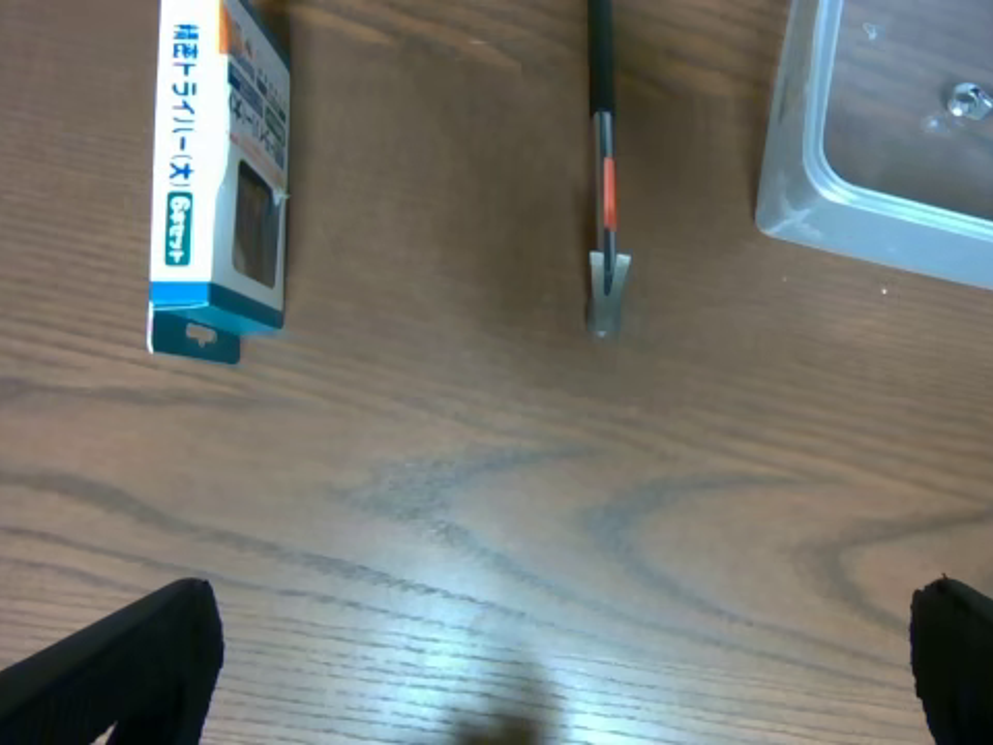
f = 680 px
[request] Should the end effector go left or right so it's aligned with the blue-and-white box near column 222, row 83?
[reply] left
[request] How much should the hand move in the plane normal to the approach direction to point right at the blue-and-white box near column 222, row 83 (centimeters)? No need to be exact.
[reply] left 14 centimeters, up 6 centimeters
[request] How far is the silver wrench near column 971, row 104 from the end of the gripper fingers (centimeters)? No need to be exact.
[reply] 37 centimeters
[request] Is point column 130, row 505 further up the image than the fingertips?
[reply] yes
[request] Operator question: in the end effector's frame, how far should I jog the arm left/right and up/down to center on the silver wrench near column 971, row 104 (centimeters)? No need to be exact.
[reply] right 20 centimeters, up 4 centimeters
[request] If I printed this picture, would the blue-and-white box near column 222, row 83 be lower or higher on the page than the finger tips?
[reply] higher
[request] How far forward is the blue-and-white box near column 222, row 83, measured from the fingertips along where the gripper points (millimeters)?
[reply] 200 millimeters
